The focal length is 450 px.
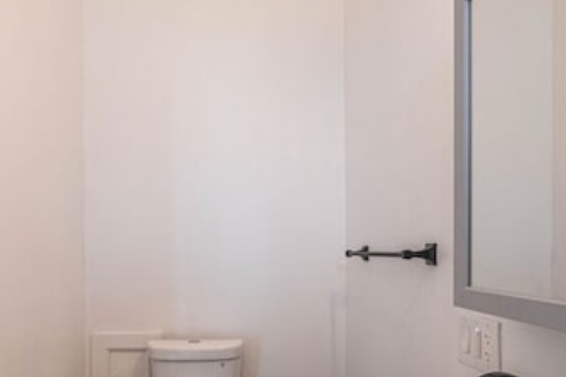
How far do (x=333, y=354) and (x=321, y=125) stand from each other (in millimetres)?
1088

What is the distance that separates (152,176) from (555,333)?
167cm

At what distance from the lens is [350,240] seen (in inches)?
82.3

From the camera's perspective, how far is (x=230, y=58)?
2213 millimetres

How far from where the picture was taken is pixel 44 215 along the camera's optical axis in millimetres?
1525

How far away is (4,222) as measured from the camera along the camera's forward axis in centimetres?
122

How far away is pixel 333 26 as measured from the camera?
231 cm

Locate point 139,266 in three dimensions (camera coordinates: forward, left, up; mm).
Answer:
(2009, 690, -372)

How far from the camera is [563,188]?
32.1 inches

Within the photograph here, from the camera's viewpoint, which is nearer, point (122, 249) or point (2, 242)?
point (2, 242)

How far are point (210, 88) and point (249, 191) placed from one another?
52cm

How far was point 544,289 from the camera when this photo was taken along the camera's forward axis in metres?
0.81

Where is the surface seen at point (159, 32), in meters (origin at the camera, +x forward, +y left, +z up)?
(2.17, 0.60, 0.72)

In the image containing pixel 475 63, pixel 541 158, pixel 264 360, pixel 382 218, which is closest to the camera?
pixel 541 158

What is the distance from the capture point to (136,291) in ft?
6.53

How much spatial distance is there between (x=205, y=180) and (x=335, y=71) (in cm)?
80

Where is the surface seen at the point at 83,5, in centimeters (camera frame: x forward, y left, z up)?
(212, 95, 85)

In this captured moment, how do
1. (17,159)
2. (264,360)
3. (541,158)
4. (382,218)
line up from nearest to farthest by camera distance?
(541,158)
(17,159)
(382,218)
(264,360)

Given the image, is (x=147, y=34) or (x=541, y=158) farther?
(x=147, y=34)

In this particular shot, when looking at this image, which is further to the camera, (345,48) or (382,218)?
(345,48)

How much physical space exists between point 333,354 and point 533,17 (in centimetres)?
161

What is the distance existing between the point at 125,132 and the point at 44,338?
103cm

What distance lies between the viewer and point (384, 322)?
1659 millimetres
